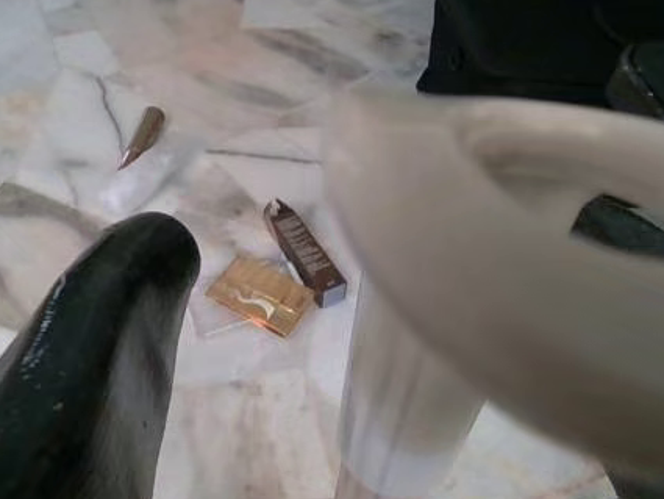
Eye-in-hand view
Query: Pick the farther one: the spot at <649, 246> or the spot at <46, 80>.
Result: the spot at <46, 80>
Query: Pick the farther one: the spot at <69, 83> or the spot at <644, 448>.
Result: the spot at <69, 83>
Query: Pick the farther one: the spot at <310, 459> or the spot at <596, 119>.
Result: the spot at <310, 459>
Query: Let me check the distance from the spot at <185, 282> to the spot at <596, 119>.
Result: approx. 6.4 cm
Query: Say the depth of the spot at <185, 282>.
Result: approx. 10.0 cm
